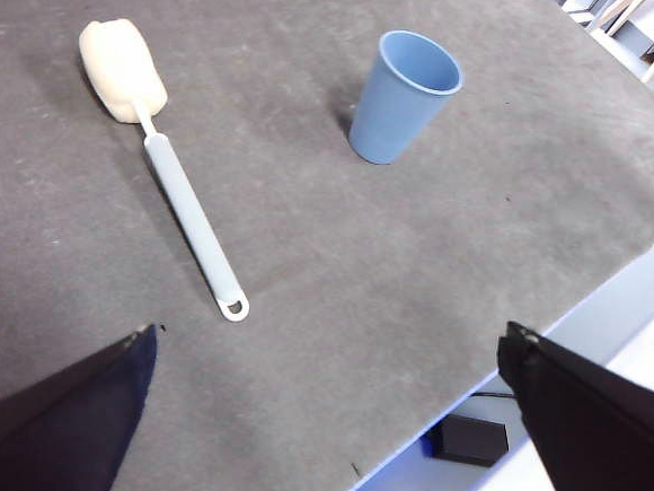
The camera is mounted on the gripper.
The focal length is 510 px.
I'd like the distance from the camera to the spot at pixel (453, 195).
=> 53.6 cm.
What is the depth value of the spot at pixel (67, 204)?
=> 37.5 cm.
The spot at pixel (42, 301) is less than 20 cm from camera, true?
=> No.
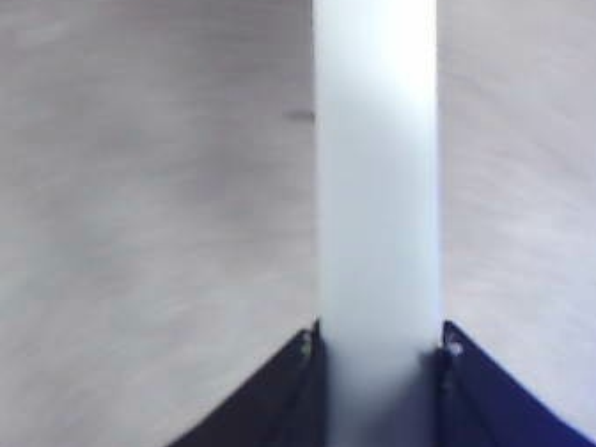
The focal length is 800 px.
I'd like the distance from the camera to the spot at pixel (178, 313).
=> 27.8 cm.
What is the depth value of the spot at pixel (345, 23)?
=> 11.4 cm.
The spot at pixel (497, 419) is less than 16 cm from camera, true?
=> Yes.
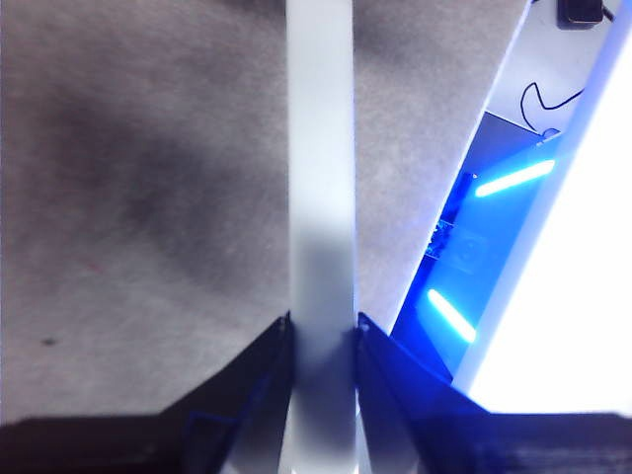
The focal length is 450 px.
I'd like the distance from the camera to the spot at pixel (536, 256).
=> 23.3 cm.
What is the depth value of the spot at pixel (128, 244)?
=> 22.0 cm.
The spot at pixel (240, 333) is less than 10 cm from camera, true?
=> No.
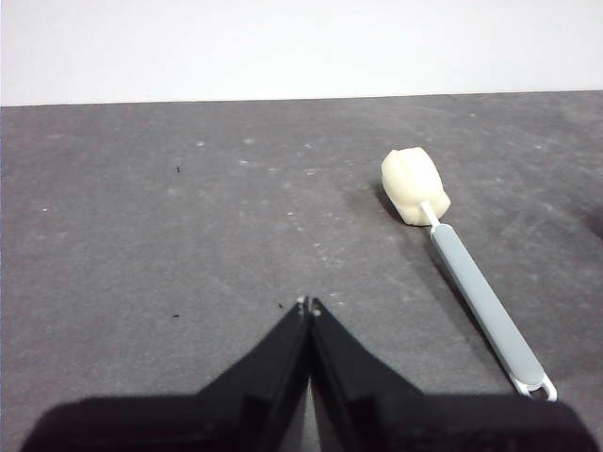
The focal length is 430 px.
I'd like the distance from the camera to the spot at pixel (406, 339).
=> 28.7 cm.
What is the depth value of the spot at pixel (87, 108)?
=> 67.2 cm.
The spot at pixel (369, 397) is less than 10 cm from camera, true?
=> Yes.
